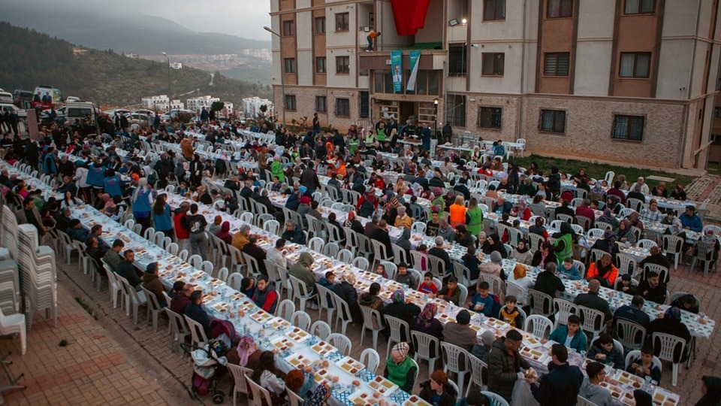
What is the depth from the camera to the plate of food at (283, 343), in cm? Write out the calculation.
Edge pixels: (270, 341), (294, 345)
Actual size across the view ≈ 38.1 cm
Size in the image = √((294 - 270)² + (345 - 341)²) = 24 px
Focal length ≈ 520 px
Depth = focal length × actual size / size in the image = 520 × 38.1 / 24 = 825.5 cm
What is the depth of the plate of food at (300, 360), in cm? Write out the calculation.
Edge pixels: (285, 359), (312, 361)
Actual size across the view ≈ 40.6 cm
Size in the image = √((312 - 285)² + (361 - 359)²) = 27 px
Depth = focal length × actual size / size in the image = 520 × 40.6 / 27 = 781.9 cm
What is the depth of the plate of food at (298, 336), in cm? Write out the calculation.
Edge pixels: (285, 333), (309, 335)
Actual size across the view ≈ 38.9 cm
Size in the image = √((309 - 285)² + (335 - 333)²) = 24 px
Depth = focal length × actual size / size in the image = 520 × 38.9 / 24 = 842.8 cm
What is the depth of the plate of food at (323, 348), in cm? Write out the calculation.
Edge pixels: (310, 348), (336, 349)
Actual size across the view ≈ 39.1 cm
Size in the image = √((336 - 310)² + (349 - 348)²) = 26 px
Depth = focal length × actual size / size in the image = 520 × 39.1 / 26 = 782.0 cm
